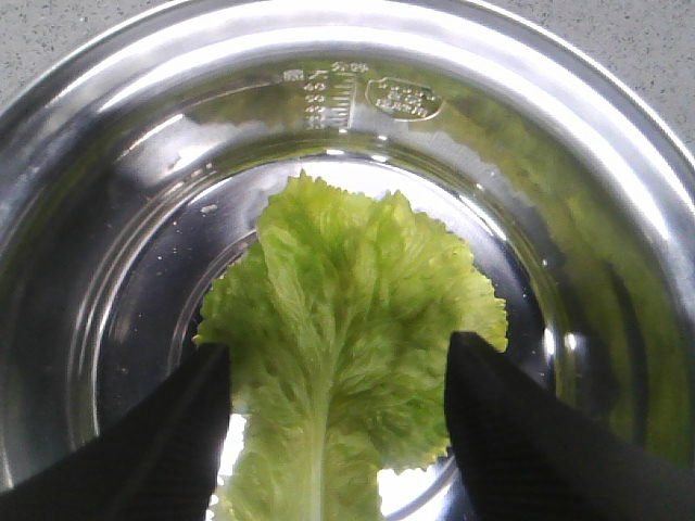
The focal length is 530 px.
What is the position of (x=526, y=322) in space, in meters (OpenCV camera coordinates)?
(0.075, 0.033, 0.212)

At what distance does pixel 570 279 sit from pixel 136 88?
6.28 inches

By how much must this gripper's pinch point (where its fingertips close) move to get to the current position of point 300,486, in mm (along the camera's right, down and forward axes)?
(-12, 56, 67)

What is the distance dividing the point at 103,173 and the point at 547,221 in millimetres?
155

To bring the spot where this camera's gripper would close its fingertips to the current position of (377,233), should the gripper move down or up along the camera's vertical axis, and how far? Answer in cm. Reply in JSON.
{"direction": "up", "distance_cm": 3.2}

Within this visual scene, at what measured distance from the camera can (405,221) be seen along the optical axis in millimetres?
217

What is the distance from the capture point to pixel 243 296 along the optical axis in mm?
210

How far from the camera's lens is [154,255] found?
0.744 ft

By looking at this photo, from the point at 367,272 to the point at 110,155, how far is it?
0.101 m

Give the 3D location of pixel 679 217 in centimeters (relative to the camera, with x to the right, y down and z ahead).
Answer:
(10.4, -0.6, 16.4)

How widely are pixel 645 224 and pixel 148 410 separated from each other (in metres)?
0.150

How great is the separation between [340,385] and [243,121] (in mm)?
102

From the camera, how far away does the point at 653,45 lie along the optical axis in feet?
1.057

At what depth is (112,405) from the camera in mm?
216

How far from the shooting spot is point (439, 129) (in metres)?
0.184

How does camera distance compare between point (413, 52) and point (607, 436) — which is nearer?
point (607, 436)

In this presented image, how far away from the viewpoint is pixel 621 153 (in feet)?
0.552

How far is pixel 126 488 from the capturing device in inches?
2.57

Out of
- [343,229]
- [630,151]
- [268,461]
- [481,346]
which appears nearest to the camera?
[481,346]

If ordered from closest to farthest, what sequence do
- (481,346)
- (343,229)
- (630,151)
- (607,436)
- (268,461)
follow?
(607,436) → (481,346) → (630,151) → (268,461) → (343,229)

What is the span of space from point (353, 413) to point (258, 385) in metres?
0.037

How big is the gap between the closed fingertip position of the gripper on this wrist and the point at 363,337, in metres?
0.086

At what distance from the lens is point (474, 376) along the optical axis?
3.97 inches

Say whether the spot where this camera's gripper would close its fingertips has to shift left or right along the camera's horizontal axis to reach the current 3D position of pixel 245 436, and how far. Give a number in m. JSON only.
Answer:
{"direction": "left", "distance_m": 0.031}

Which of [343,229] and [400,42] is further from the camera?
[343,229]

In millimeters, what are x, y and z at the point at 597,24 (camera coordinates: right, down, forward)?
(155, -126, 320)

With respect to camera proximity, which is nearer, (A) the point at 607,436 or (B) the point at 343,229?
(A) the point at 607,436
